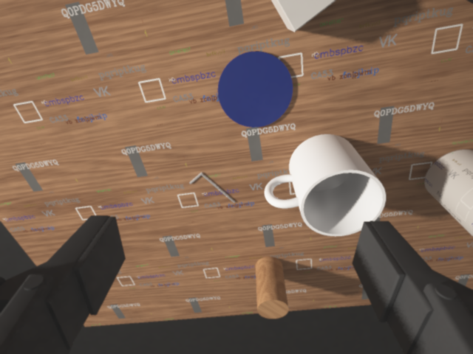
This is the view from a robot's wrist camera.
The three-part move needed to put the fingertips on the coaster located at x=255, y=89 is 16 millimeters right, 15 millimeters up and 242 millimeters forward.
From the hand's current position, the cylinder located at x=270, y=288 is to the right.
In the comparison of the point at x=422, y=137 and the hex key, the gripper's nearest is the hex key.
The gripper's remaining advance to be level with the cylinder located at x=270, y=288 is 202 millimeters.
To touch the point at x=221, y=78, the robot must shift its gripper 22 millimeters left, 27 millimeters up and 241 millimeters forward.
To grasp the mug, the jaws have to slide right.
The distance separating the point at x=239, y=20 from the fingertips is 256 millimeters.
